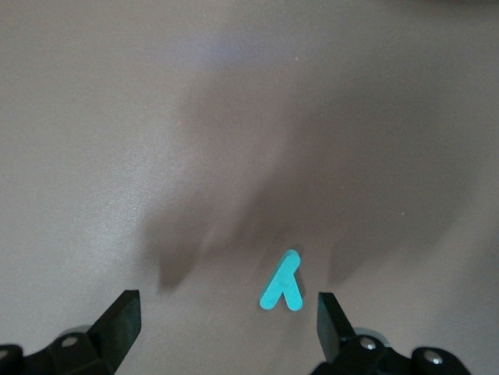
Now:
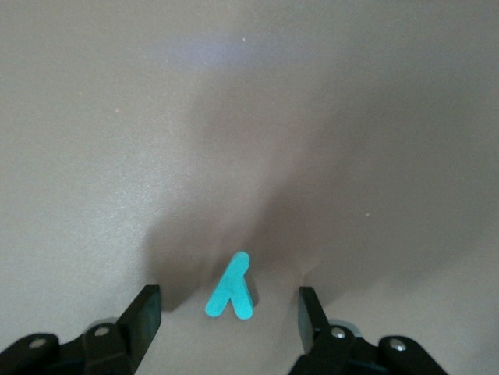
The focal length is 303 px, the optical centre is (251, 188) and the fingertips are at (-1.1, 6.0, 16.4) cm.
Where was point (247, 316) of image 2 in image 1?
[298, 307]
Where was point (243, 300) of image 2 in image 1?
[294, 293]
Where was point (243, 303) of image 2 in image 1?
[294, 296]
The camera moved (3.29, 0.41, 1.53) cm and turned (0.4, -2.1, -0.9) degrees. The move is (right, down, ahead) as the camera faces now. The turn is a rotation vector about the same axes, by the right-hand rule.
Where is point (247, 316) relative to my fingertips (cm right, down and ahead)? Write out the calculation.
Same point in image 1: (298, 307)
Lens distortion: small
With the camera's turn undone = (298, 307) rotated by (-0.4, 2.1, 0.9) degrees = (308, 311)
Shift in x = 308 - 247 = 61 px
Pixels from centre = 308 - 251 = 57 px
Depth = (focal length · move right - pixels from centre · move ahead) / shift = (303 · 3.29 - 57 · 1.53) / 61 = (996.87 - 87.21) / 61 = 909.66 / 61 = 14.9 cm
Right of the camera = (x - centre x) · depth / focal length = (247 - 251) · 14.9 / 303 = -0.2 cm
Down from the camera = (y - centre y) · depth / focal length = (316 - 188) · 14.9 / 303 = 6.3 cm
Offset = (right, down, depth) - fingertips = (-0.2, 6.3, 14.9) - (-1.1, 6.0, 16.4) = (0.9, 0.3, -1.5) cm
If I closed now, would that point be between the fingertips? yes
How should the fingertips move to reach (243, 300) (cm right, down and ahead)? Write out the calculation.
Same point in image 1: (294, 293)
Lens distortion: small
With the camera's turn undone = (294, 293) rotated by (-0.4, 2.1, 0.9) degrees = (304, 297)
Shift in x = 304 - 243 = 61 px
Pixels from centre = 304 - 251 = 53 px
Depth = (focal length · move right - pixels from centre · move ahead) / shift = (303 · 3.29 - 53 · 1.53) / 61 = (996.87 - 81.09) / 61 = 915.78 / 61 = 15.0 cm
Right of the camera = (x - centre x) · depth / focal length = (243 - 251) · 15.0 / 303 = -0.4 cm
Down from the camera = (y - centre y) · depth / focal length = (300 - 188) · 15.0 / 303 = 5.5 cm
Offset = (right, down, depth) - fingertips = (-0.4, 5.5, 15.0) - (-1.1, 6.0, 16.4) = (0.7, -0.5, -1.4) cm
If I closed now, would that point be between the fingertips? yes
